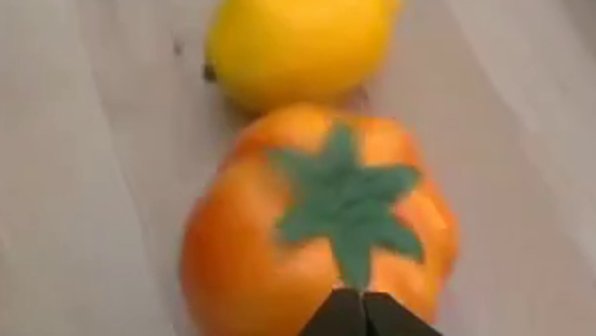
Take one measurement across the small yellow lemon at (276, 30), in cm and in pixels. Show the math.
Actual size ≈ 5.9 cm
Endpoints: (209, 30), (390, 30)
Size in pixels = 390 - 209 = 181 px
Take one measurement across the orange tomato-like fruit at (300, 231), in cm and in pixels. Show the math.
Actual size ≈ 7.2 cm
Endpoints: (180, 271), (435, 187)
Size in pixels = √((435 - 180)² + (271 - 187)²) = 268 px
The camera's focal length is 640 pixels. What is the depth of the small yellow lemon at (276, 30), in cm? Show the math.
Depth = focal length × actual size / size in pixels = 640 × 5.9 / 181 = 20.9 cm
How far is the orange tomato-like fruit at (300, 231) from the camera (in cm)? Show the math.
Depth = focal length × actual size / size in pixels = 640 × 7.2 / 268 = 17.2 cm
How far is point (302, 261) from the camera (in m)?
0.16
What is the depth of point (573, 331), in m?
0.22
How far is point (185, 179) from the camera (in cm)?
22.5
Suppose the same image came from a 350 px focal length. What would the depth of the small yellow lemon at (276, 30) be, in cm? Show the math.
Depth = focal length × actual size / size in pixels = 350 × 5.9 / 181 = 11.4 cm
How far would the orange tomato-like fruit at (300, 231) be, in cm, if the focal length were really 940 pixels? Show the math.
Depth = focal length × actual size / size in pixels = 940 × 7.2 / 268 = 25.3 cm
